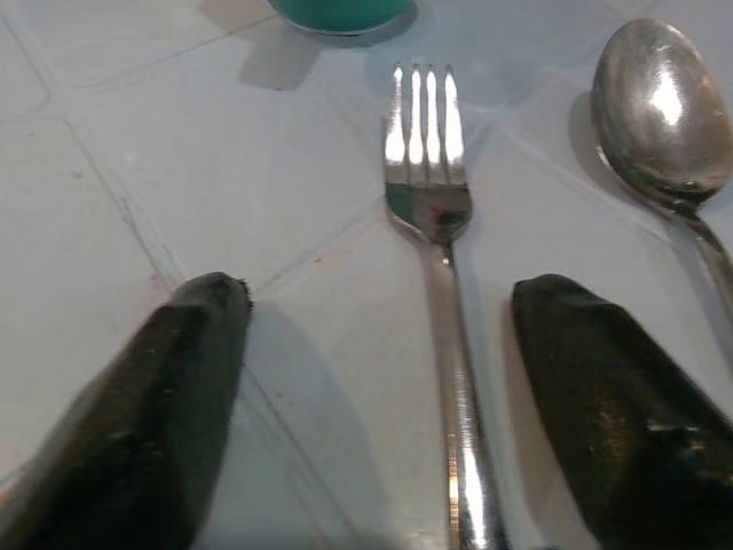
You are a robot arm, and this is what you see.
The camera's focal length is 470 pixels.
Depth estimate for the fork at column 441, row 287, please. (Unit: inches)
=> Approx. 4.1 in.
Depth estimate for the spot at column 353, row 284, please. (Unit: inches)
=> Approx. 4.0 in.
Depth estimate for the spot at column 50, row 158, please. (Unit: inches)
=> Approx. 4.9 in.
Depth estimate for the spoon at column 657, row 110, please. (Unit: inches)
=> Approx. 4.6 in.
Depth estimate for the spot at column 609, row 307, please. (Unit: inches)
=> Approx. 3.2 in.
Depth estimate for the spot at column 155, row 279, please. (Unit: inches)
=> Approx. 4.0 in.
